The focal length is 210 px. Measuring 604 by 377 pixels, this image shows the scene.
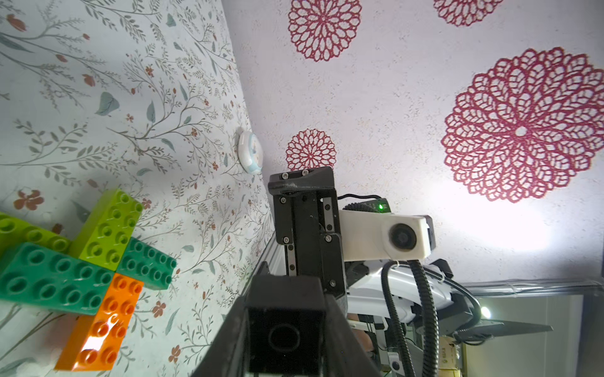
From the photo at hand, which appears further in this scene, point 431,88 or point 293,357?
point 431,88

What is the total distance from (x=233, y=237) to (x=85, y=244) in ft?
0.960

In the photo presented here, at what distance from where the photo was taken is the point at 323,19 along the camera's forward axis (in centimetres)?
59.2

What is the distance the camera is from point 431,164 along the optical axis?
2.088 ft

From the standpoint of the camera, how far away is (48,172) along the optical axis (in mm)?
184

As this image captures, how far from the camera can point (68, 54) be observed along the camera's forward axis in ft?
0.698

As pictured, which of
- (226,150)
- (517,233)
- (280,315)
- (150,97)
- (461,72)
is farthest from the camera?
(517,233)

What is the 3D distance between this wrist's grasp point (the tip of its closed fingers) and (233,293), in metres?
0.373

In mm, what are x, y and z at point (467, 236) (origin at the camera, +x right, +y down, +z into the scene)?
(571, 148, 666)

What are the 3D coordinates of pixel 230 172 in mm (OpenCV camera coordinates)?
(-131, -29, 488)

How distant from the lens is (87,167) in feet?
0.702

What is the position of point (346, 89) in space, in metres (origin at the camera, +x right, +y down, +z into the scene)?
(0.177, -0.271, 0.630)

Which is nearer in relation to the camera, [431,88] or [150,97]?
[150,97]

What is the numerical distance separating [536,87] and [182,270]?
0.905 meters

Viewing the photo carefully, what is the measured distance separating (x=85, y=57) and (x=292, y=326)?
0.322 meters

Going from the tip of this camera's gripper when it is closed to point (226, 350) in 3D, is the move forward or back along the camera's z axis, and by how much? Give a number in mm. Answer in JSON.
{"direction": "back", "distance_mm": 31}

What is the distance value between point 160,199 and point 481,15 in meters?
0.817

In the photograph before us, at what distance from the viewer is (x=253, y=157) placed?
55.2 centimetres

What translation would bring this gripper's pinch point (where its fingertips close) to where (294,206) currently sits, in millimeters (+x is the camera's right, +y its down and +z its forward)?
(7, -31, 118)

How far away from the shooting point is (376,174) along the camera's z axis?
0.681 metres

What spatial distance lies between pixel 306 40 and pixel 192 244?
596 mm

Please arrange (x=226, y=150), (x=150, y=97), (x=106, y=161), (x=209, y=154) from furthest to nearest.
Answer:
(x=226, y=150)
(x=209, y=154)
(x=150, y=97)
(x=106, y=161)

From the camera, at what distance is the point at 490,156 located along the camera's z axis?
23.62 inches

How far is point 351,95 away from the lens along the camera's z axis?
633 millimetres

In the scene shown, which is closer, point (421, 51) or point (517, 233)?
point (421, 51)

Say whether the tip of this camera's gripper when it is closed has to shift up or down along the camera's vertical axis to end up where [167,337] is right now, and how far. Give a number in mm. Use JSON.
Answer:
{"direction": "down", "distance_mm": 130}

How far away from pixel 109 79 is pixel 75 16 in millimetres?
61
